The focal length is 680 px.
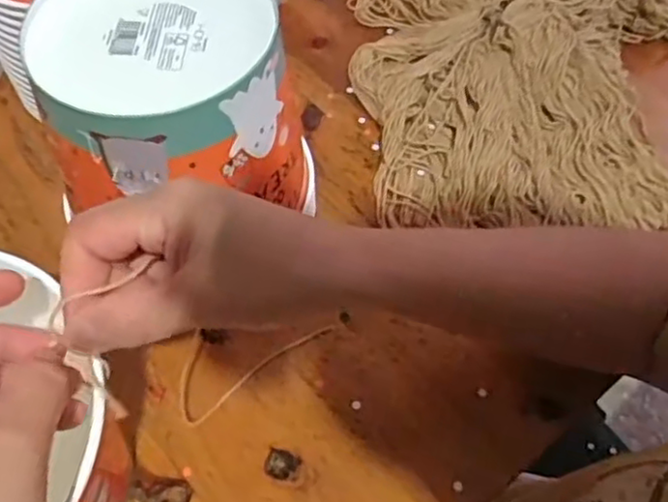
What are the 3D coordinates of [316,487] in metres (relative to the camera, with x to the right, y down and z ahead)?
(-0.010, 0.132, 0.384)

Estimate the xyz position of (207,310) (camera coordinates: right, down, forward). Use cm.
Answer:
(-4.9, 2.3, 25.9)

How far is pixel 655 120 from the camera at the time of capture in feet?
1.740

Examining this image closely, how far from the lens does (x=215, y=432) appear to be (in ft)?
1.304

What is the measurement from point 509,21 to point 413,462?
1.066 feet

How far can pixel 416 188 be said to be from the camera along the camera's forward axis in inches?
18.80

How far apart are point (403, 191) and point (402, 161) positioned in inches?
0.86

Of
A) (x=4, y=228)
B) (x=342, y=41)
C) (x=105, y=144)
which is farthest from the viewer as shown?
(x=342, y=41)

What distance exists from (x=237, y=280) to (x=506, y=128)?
29.5 centimetres

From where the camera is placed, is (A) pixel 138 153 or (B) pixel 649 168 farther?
(B) pixel 649 168

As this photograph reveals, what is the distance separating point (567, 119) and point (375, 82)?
0.144 metres

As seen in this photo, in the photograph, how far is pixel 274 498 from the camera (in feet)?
1.246

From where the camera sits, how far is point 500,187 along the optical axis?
470 mm

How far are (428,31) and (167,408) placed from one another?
1.138 ft

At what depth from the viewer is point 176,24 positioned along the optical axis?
1.136 ft

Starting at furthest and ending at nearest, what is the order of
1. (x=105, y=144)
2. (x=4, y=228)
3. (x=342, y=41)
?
(x=342, y=41)
(x=4, y=228)
(x=105, y=144)

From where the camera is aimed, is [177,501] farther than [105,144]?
Yes

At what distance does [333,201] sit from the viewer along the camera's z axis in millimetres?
478

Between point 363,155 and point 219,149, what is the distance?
19.0cm

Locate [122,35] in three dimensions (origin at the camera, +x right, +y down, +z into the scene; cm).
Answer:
(-11.0, -11.2, 34.1)

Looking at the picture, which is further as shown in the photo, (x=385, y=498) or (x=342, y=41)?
(x=342, y=41)

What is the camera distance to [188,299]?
0.256m

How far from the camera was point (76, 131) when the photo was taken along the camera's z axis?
31.7cm
